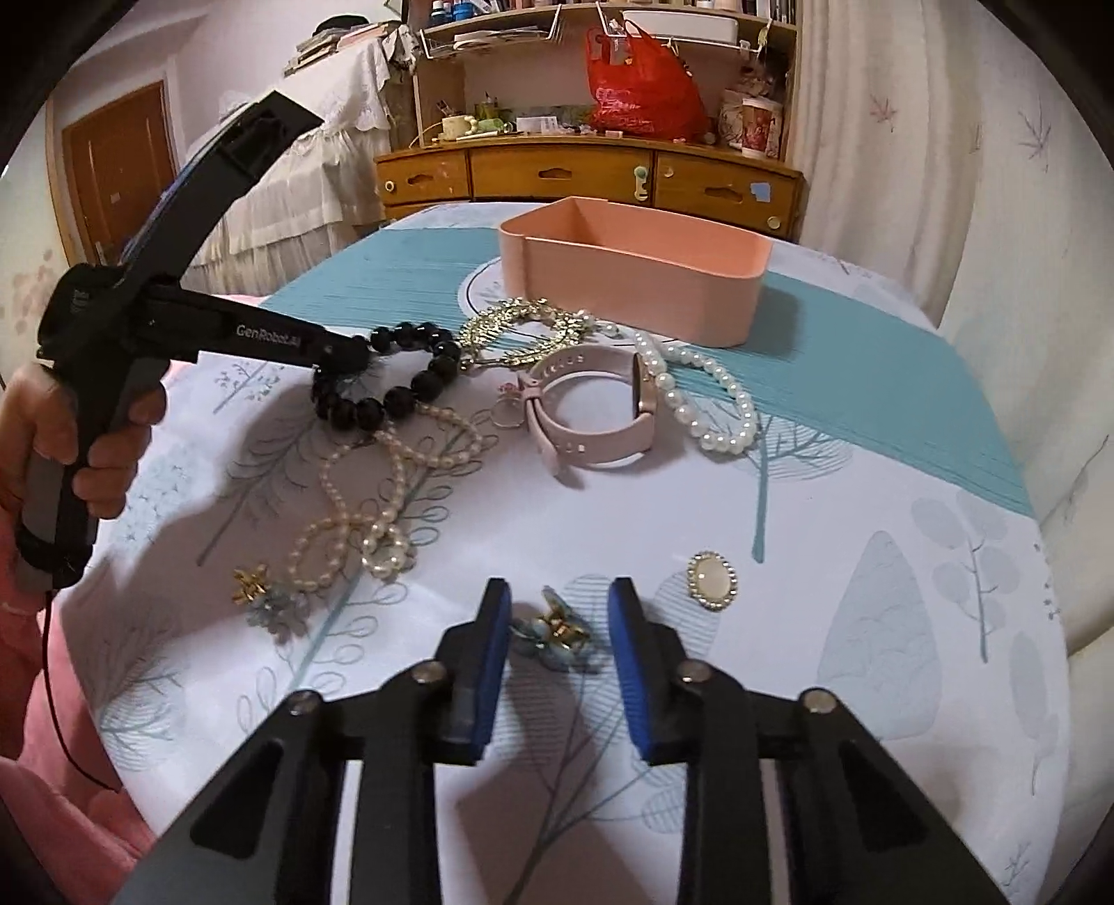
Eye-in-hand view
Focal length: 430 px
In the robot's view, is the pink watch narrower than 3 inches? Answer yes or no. Yes
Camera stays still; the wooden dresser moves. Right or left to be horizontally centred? Left
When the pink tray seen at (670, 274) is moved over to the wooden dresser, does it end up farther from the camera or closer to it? Farther
